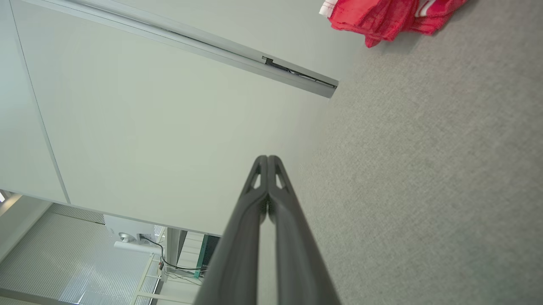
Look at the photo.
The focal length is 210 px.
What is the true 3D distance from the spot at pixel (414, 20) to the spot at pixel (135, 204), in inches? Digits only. 50.8
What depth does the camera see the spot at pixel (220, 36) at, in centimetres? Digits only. 60.2
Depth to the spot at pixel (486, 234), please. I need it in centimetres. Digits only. 12.0
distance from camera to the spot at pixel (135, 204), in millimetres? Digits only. 1076
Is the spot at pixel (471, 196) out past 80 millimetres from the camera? Yep
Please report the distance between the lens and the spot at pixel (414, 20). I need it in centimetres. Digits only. 20.8
